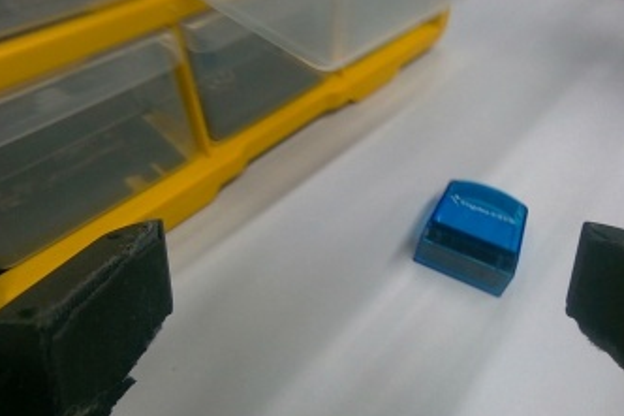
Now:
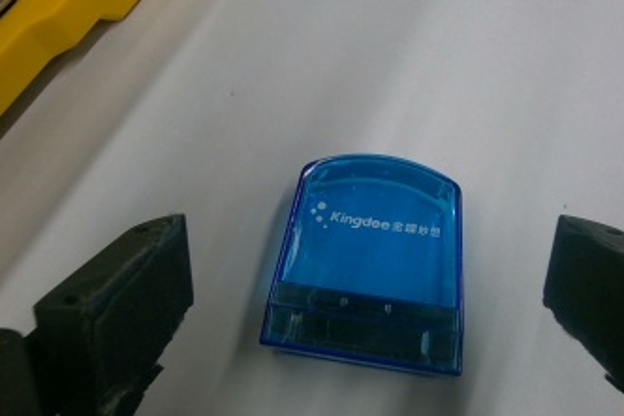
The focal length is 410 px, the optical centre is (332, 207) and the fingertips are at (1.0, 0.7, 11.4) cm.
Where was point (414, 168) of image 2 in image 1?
[507, 197]
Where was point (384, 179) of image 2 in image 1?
[488, 202]
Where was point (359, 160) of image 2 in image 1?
[478, 188]
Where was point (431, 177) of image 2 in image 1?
[515, 200]
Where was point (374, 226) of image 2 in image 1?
[481, 211]
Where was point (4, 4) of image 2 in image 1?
[317, 82]
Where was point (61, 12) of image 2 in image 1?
[342, 90]
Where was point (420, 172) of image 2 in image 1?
[509, 199]
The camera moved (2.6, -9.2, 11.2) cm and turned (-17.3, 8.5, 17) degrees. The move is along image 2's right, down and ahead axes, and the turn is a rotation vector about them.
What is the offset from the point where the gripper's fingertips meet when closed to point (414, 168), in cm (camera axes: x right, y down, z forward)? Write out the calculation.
Match in image 1: (507, 197)
Lens distortion: small
Without the rotation = (507, 197) rotated by (17.3, -8.5, -17) degrees = (420, 29)
Disparity in y = 29 - 168 = -139 px
Pixels from centre = 29 - 207 = -178 px
Depth = (focal length * move down - pixels from centre * move ahead) / disparity = (410 * (-9.2) - (-178) * 11.2) / (-139) = (-3772 - (-1993.6)) / (-139) = -1778.4 / (-139) = 12.8 cm
Right of the camera = (x - centre x) * depth / focal length = (414 - 332) * 12.8 / 410 = 2.6 cm
Down from the camera = (y - centre y) * depth / focal length = (168 - 207) * 12.8 / 410 = -1.2 cm
Offset = (right, down, depth) - fingertips = (2.6, -1.2, 12.8) - (1.0, 0.7, 11.4) = (1.6, -1.9, 1.4) cm
If I closed now, would that point be between the fingertips? no
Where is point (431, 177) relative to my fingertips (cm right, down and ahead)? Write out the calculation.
Match in image 1: (515, 200)
Lens distortion: small
Without the rotation = (515, 200) rotated by (17.3, -8.5, -17) degrees = (428, 30)
Disparity in y = 30 - 177 = -147 px
Pixels from centre = 30 - 207 = -177 px
Depth = (focal length * move down - pixels from centre * move ahead) / disparity = (410 * (-9.2) - (-177) * 11.2) / (-147) = (-3772 - (-1982.4)) / (-147) = -1789.6 / (-147) = 12.2 cm
Right of the camera = (x - centre x) * depth / focal length = (431 - 332) * 12.2 / 410 = 2.9 cm
Down from the camera = (y - centre y) * depth / focal length = (177 - 207) * 12.2 / 410 = -0.9 cm
Offset = (right, down, depth) - fingertips = (2.9, -0.9, 12.2) - (1.0, 0.7, 11.4) = (1.9, -1.6, 0.8) cm
If I closed now, would that point be between the fingertips? maybe
